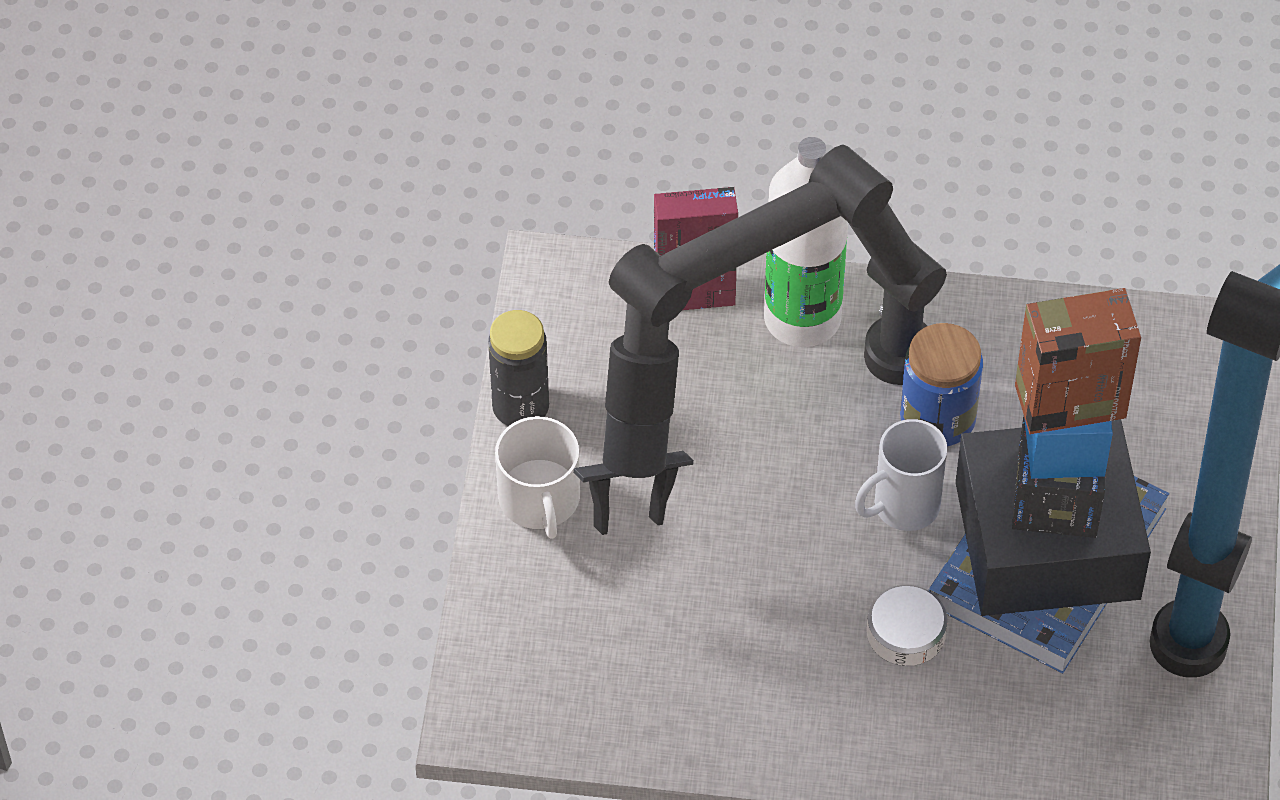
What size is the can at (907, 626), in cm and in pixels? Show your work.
Real span ≈ 8.9 cm
Edges: (907, 585), (907, 665)
Span in the image = 665 - 585 = 80 px
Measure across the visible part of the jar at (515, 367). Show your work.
Real span ≈ 6.2 cm
Edges: (490, 368), (547, 366)
Span in the image = √((547 - 490)² + (368 - 366)²) = 57 px
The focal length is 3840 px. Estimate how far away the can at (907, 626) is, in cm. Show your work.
Depth = focal length · real span / span in the image = 3840 · 8.9 / 80 = 427.2 cm
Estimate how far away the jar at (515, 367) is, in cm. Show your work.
Depth = focal length · real span / span in the image = 3840 · 6.2 / 57 = 417.7 cm
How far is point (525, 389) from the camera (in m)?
4.195
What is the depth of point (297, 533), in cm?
523.9
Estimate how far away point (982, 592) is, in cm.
406.3
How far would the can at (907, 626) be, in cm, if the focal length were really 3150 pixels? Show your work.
Depth = focal length · real span / span in the image = 3150 · 8.9 / 80 = 350.4 cm
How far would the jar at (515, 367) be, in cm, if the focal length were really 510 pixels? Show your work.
Depth = focal length · real span / span in the image = 510 · 6.2 / 57 = 55.5 cm
